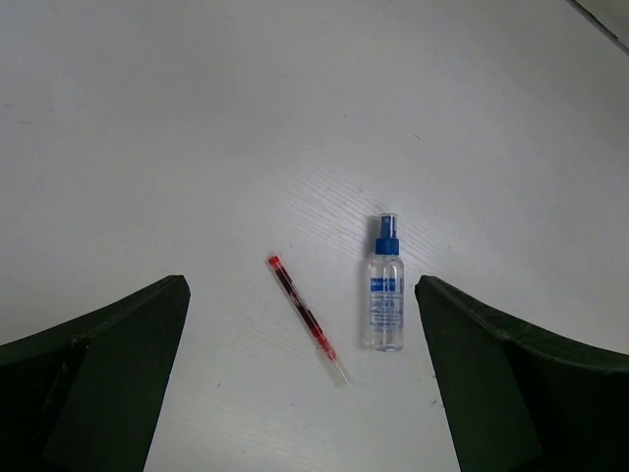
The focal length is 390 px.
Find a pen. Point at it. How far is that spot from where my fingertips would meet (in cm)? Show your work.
Where the fingertips would meet: pixel (302, 283), depth ≈ 14.9 cm
Pen: pixel (309, 317), depth ≈ 35.8 cm
Ahead = object depth − fingertip depth = 35.8 − 14.9 = 20.9 cm
Right of the fingertips ≈ -0.2 cm
Down from the fingertips ≈ 5.4 cm
Straight-line distance = √(ahead² + right² + down²) = √(20.9² + (-0.2)² + 5.4²) = 21.6 cm
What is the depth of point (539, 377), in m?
0.070
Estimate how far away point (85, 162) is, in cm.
31.2
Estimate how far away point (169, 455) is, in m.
0.322
